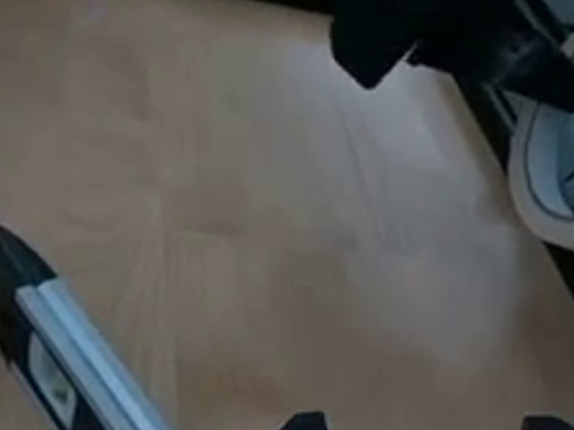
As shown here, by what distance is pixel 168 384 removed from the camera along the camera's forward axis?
311 millimetres

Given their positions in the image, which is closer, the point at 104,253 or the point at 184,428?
the point at 184,428

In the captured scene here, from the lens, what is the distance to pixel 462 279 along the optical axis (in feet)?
1.350

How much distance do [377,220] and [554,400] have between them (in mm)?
128

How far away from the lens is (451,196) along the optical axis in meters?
0.468

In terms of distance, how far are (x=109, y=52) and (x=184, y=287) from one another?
0.602ft

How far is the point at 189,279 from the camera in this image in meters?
0.358

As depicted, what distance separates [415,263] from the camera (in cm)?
41.0

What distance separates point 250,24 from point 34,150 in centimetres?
21.0

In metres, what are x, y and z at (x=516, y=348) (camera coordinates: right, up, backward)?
(0.108, -0.063, -0.382)

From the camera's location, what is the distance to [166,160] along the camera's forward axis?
41.9cm

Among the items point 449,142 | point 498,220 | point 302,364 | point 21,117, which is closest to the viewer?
point 302,364

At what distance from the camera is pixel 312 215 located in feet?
1.375

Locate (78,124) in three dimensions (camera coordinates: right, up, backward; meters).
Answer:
(-0.101, 0.043, -0.422)

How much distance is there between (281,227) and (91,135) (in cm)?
10.4

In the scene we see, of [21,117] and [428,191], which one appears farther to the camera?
[428,191]

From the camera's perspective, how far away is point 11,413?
0.931ft

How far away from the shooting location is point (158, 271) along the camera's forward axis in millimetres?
357

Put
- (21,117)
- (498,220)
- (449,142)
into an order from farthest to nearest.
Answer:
(449,142), (498,220), (21,117)

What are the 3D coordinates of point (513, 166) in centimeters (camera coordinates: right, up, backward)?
(10.3, 2.2, -37.8)

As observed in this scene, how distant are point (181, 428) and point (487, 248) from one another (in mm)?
210

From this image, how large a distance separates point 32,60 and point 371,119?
0.634 ft
